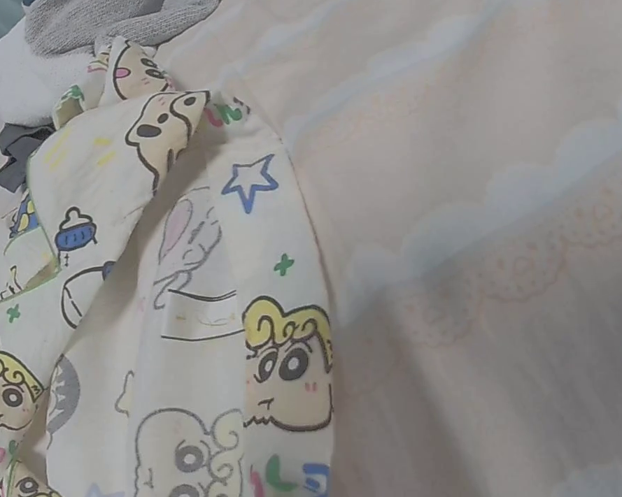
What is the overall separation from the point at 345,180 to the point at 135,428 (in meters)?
0.110

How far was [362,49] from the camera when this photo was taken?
0.160 meters

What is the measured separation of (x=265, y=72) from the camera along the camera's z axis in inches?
7.17

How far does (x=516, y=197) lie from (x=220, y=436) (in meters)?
0.112

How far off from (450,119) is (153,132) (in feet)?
0.356

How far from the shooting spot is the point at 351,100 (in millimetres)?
147

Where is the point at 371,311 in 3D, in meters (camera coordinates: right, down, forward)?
(0.018, 0.018, 0.105)

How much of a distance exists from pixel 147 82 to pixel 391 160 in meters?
0.130

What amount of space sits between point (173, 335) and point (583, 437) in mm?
119

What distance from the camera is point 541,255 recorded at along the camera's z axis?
0.093m

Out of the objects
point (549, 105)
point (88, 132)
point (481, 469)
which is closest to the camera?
point (481, 469)

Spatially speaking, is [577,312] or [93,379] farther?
[93,379]

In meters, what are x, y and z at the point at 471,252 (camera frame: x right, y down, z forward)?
(0.045, 0.000, 0.101)

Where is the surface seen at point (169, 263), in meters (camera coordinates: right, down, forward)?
(-0.050, 0.004, 0.123)

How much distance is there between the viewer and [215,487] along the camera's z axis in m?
0.087

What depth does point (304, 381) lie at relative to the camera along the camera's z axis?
9.2 centimetres

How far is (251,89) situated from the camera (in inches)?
7.09

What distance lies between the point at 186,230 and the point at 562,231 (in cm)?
12.1

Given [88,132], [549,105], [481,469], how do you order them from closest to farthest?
1. [481,469]
2. [549,105]
3. [88,132]

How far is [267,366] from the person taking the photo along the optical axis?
0.097m

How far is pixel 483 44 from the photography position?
133 mm

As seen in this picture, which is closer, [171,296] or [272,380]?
[272,380]

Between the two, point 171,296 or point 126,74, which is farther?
point 126,74
